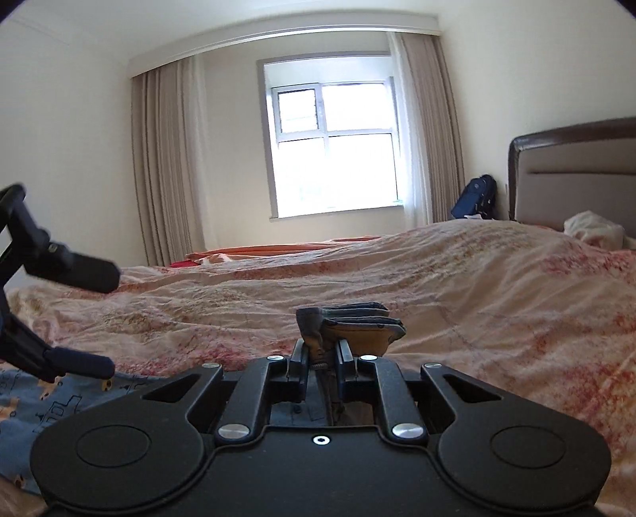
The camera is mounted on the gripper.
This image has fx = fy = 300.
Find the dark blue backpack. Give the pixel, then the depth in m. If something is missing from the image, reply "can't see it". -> [477, 196], 2.05 m
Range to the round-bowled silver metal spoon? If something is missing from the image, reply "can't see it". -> can't see it
